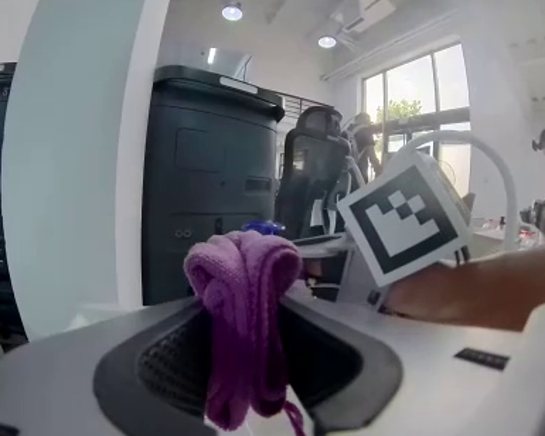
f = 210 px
What is the depth value of the purple cloth @ [244, 312]?
about 3.6 inches
Give me the depth of the spot at pixel [405, 259].
about 4.9 inches
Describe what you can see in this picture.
A folded purple cloth is held at the gripper in the foreground, above a pale surface. Behind it are a tall dark container-like object, a black office chair and a white block with a black-and-white square pattern, with part of someone's arm on the right. The room is bright, with white walls, ceiling lights and a large window.
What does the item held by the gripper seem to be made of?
Soft, fuzzy fabric
What's the camera's distance to the spot at pixel [248, 139]?
about 26.7 inches
Determine whether the spot at pixel [235, 357] is positioned farther from the camera than the spot at pixel [133, 152]. (yes/no)
no
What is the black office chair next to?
The black office chair is next to the tall dark container-like object.
